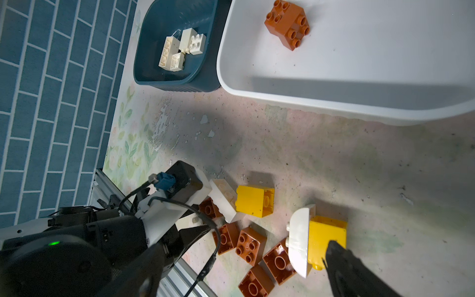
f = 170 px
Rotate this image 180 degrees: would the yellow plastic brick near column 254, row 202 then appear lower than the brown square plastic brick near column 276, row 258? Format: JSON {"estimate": "yes"}
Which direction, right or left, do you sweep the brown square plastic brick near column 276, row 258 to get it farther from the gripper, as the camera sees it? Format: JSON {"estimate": "right"}
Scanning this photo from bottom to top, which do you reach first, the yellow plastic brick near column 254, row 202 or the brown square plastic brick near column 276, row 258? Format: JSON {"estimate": "the brown square plastic brick"}
